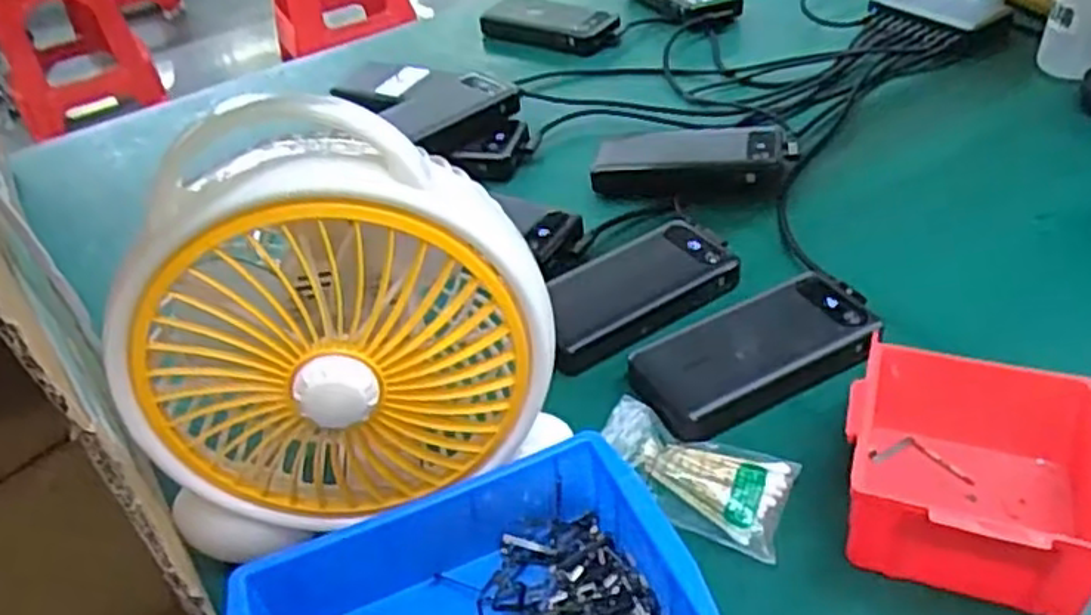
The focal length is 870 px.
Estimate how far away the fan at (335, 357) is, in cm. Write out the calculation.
Opposite edges: (109, 385), (516, 226)
True span ≈ 22.0 cm
Apparent span = √((516 − 109)² + (385 − 226)²) = 437 px
Distance from the camera = focal length × true span ÷ apparent span = 870 × 22.0 ÷ 437 = 43.8 cm
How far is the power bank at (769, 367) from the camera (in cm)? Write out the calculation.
Opposite edges: (647, 405), (862, 297)
True span ≈ 15.4 cm
Apparent span = √((862 − 647)² + (405 − 297)²) = 241 px
Distance from the camera = focal length × true span ÷ apparent span = 870 × 15.4 ÷ 241 = 55.6 cm
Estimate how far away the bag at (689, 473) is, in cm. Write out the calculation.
Opposite edges: (601, 432), (784, 507)
True span ≈ 11.1 cm
Apparent span = √((784 − 601)² + (507 − 432)²) = 198 px
Distance from the camera = focal length × true span ÷ apparent span = 870 × 11.1 ÷ 198 = 48.8 cm
